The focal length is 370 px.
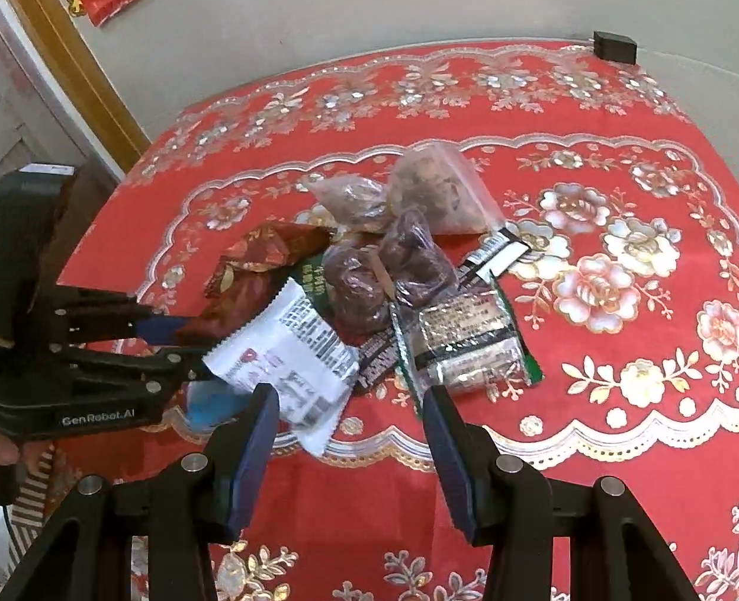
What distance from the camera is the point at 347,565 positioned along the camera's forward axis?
15.0 centimetres

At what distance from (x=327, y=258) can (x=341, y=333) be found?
0.155 ft

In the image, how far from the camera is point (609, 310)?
7.46 inches

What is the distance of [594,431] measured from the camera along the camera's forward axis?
0.157m

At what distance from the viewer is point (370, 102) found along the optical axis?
1.286 feet

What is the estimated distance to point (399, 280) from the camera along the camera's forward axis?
202 mm

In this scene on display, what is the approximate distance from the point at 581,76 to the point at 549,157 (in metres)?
0.215

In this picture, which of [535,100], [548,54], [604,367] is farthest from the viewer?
[548,54]

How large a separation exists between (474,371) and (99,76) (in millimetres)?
894

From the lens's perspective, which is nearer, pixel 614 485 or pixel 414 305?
pixel 614 485

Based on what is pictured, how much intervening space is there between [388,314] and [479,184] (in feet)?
0.302

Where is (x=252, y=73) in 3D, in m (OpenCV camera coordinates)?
(-0.214, -0.431, 0.567)

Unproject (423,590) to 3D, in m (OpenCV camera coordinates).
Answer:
(0.029, 0.140, 0.135)

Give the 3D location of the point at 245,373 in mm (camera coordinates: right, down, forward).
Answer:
(-56, 33, 157)

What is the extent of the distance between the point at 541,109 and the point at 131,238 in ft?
1.594

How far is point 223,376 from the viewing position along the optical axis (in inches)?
6.02

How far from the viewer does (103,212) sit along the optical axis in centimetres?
44.6

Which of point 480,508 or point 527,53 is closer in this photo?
point 480,508

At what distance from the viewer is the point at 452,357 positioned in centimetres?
17.5

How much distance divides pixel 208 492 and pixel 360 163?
12.09 inches

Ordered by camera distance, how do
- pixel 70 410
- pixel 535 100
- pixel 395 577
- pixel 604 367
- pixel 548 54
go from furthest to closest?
pixel 548 54
pixel 535 100
pixel 604 367
pixel 395 577
pixel 70 410

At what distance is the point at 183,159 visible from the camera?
0.446m

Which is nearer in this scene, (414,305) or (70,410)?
(70,410)
